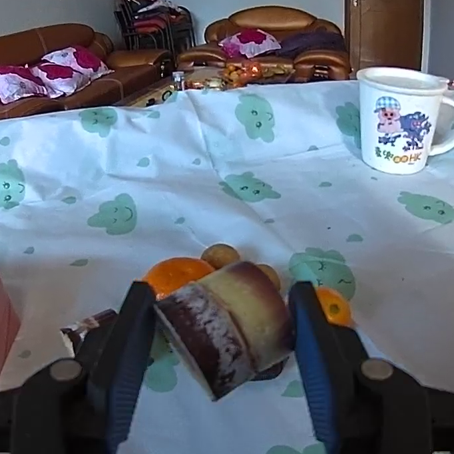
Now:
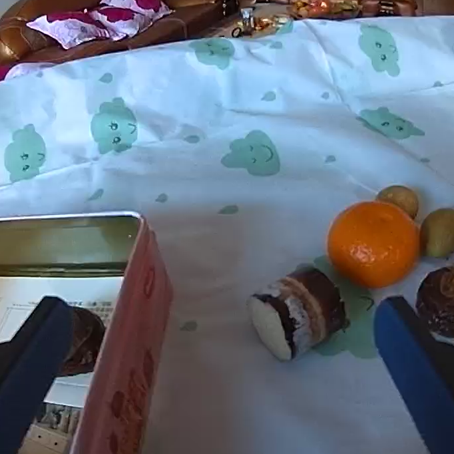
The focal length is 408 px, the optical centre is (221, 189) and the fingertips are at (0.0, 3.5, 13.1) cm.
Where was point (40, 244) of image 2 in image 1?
out of view
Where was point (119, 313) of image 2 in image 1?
out of view
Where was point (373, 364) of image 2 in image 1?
[163, 396]
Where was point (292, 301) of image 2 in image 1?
[85, 334]
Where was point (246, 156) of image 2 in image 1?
[109, 216]
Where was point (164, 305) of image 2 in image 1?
[6, 334]
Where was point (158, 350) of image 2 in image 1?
out of view
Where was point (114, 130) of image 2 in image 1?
[6, 189]
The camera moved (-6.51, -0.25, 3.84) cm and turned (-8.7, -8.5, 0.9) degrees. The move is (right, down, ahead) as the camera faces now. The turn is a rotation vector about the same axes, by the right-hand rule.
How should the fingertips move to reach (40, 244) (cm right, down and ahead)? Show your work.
In image 1: out of view, so can't triangulate
Estimated depth ≈ 21.7 cm
Right of the camera ≈ -10.4 cm
Down from the camera ≈ 3.1 cm
From the fingertips = (right, down, depth) - fingertips = (-10.4, 3.1, 21.7) - (0.0, 3.5, 13.1) = (-10.4, -0.4, 8.6) cm
Would closing now pinch that exact spot? no
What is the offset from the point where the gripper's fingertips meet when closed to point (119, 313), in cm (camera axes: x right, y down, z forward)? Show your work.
In image 1: out of view, so can't triangulate
Estimated depth ≈ 14.4 cm
Right of the camera ≈ -3.8 cm
Down from the camera ≈ 4.6 cm
From the fingertips = (right, down, depth) - fingertips = (-3.8, 4.6, 14.4) - (0.0, 3.5, 13.1) = (-3.8, 1.1, 1.3) cm
Would closing now pinch that exact spot? maybe
